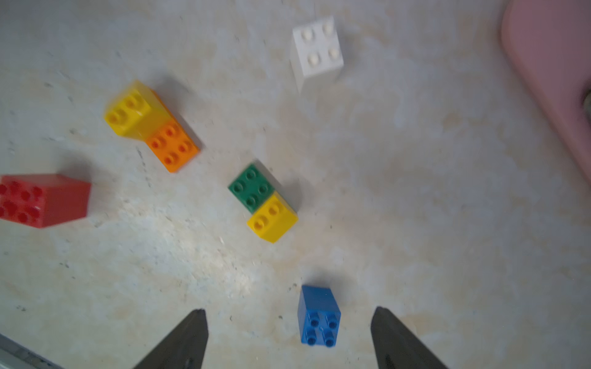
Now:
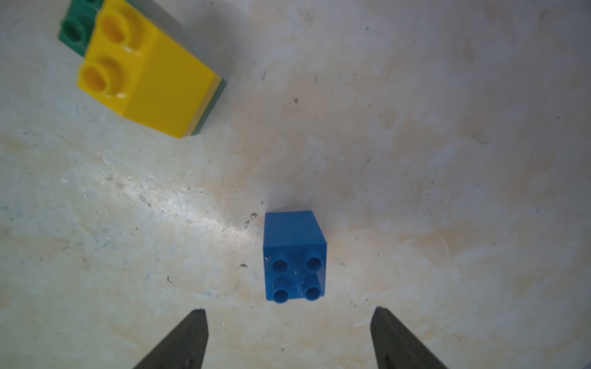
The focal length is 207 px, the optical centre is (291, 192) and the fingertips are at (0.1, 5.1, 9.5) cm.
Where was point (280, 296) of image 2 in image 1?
[311, 341]
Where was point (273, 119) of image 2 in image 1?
[317, 234]
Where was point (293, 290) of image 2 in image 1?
[319, 339]
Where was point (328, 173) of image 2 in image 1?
[343, 267]
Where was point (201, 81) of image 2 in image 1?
[291, 220]
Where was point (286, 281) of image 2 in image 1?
[315, 332]
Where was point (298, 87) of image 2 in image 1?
[333, 220]
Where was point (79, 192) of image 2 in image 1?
[200, 254]
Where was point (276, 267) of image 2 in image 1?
[312, 322]
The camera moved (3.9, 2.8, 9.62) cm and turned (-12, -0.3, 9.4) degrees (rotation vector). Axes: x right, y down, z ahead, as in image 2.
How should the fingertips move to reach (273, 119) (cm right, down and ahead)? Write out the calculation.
Same point in image 1: (317, 234)
Lens distortion: small, but non-square pixels can throw off triangulation
Depth: about 11.4 cm
Right of the camera: about -1.0 cm
Down from the camera: about -3.8 cm
Offset = (right, down, depth) - fingertips = (-1.0, -3.8, 11.4) - (0.1, 5.1, 9.5) = (-1.1, -8.9, 1.9) cm
Between the fingers? no
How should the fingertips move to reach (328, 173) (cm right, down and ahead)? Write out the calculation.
Same point in image 1: (343, 267)
Lens distortion: small, but non-square pixels can throw off triangulation
Depth: about 12.8 cm
Right of the camera = (x - centre x) * depth / focal length = (328 - 291) * 12.8 / 207 = 2.3 cm
Down from the camera = (y - centre y) * depth / focal length = (173 - 192) * 12.8 / 207 = -1.2 cm
Offset = (right, down, depth) - fingertips = (2.3, -1.2, 12.8) - (0.1, 5.1, 9.5) = (2.2, -6.3, 3.3) cm
Between the fingers? no
